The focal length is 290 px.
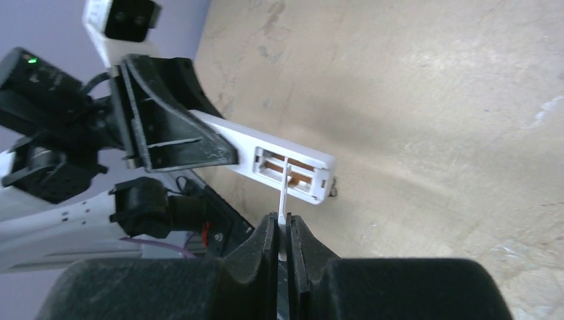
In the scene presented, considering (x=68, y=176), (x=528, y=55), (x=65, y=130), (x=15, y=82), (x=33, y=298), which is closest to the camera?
(x=528, y=55)

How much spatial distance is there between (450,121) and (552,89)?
0.07m

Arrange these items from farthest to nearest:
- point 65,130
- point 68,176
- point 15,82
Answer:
point 68,176 > point 65,130 > point 15,82

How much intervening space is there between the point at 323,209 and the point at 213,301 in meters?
0.32

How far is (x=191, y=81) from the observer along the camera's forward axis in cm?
27.5

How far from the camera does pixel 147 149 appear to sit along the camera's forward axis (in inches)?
9.62

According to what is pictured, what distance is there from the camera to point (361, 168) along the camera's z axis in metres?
0.31

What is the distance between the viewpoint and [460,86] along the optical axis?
245 millimetres

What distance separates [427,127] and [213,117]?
0.19 meters

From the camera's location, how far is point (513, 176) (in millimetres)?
210

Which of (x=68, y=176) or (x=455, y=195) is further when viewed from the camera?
(x=68, y=176)

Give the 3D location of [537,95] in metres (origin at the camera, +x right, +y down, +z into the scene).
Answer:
(0.181, -0.050, 0.206)

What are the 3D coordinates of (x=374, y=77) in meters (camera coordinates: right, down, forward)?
(0.094, -0.094, 0.310)

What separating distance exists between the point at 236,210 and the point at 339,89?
25.6 centimetres

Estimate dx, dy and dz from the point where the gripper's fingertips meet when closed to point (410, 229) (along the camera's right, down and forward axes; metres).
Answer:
(0.114, 0.033, 0.113)

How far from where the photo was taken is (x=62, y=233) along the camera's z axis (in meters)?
0.40

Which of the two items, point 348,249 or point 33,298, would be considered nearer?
point 348,249

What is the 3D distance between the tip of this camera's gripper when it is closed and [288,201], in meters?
0.24

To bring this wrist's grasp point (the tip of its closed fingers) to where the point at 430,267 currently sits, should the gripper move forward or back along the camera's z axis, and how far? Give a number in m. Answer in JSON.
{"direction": "back", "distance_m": 0.115}

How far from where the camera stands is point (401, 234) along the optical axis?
0.27 metres

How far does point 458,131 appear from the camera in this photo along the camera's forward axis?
24.2cm

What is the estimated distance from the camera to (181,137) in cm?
24.4

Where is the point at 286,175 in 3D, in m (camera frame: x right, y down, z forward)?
(-0.001, 0.008, 0.215)

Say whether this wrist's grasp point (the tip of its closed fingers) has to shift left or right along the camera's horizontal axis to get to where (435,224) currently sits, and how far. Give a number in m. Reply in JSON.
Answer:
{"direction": "right", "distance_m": 0.129}

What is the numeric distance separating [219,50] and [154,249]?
48.1 centimetres

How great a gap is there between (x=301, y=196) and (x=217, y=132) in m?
0.09

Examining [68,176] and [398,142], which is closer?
[398,142]
